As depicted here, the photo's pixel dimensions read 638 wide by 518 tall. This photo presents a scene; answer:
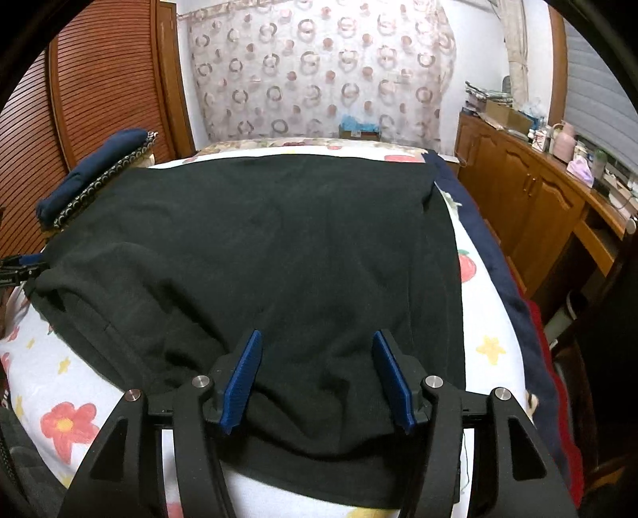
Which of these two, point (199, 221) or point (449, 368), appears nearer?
point (449, 368)

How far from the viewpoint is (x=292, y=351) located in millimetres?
121

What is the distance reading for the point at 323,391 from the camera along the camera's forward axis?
0.353 ft

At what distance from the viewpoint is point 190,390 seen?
67 mm

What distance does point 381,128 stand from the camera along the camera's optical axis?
1.751 metres

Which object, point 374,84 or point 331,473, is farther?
point 374,84

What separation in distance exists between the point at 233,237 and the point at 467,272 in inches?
7.36

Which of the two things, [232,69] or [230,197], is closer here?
[230,197]

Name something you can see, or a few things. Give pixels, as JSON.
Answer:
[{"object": "wooden cabinet", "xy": [530, 199]}]

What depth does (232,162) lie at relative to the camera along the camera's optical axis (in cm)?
33.3

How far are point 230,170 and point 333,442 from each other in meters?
0.339

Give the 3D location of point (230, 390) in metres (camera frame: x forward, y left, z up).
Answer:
(0.071, 0.029, -0.040)

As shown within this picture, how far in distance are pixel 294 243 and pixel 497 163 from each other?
63.47 inches

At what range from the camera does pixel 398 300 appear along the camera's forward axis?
0.136 meters

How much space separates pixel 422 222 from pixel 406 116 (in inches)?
78.68

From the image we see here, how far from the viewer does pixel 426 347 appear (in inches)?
4.61

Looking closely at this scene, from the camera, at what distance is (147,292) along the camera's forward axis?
0.152 meters

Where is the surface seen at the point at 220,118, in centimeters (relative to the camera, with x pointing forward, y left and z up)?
(181.6, 90.3, 140.0)
